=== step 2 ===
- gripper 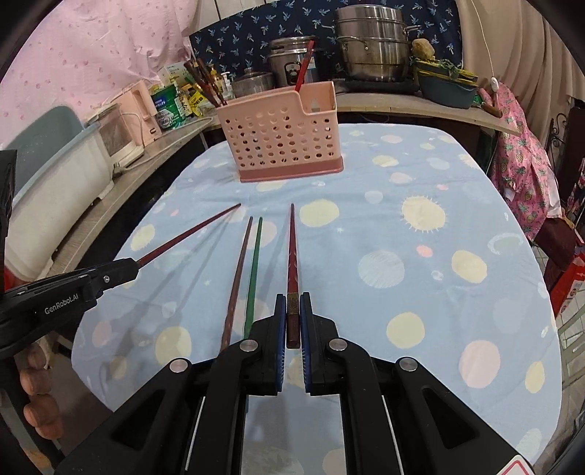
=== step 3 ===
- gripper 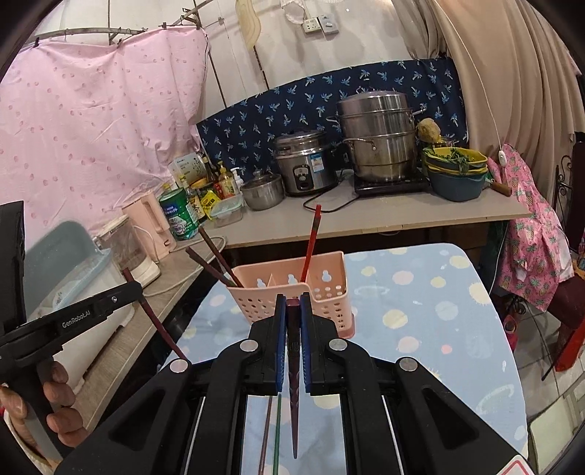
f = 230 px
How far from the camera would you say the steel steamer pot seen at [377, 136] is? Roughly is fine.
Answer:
64 cm
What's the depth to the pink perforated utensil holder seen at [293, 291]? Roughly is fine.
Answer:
32 cm
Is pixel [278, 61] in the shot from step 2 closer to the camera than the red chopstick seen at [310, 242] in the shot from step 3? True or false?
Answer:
false
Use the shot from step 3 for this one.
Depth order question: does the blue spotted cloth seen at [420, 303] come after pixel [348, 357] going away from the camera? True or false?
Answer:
true
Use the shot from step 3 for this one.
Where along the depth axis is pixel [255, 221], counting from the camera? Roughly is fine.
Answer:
86 cm
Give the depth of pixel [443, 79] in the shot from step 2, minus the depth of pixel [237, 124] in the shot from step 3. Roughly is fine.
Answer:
-64 cm
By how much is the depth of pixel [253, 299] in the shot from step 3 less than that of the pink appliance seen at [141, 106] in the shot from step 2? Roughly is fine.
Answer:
20 cm
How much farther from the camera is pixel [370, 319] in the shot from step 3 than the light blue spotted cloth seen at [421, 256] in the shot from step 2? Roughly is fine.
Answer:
17 cm
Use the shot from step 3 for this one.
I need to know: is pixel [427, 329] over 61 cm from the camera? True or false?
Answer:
false
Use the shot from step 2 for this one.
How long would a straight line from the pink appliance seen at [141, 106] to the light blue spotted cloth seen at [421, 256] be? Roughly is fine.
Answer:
90 cm
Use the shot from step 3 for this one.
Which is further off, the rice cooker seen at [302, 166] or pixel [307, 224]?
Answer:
the rice cooker seen at [302, 166]
